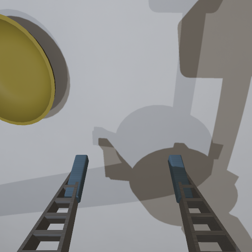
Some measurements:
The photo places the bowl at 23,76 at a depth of 15.6 centimetres.
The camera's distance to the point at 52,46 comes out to 14.3 centimetres.
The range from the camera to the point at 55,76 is 15.5 centimetres.
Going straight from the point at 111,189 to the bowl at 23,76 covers 15.0 centimetres.
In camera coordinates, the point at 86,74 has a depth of 14.9 centimetres.
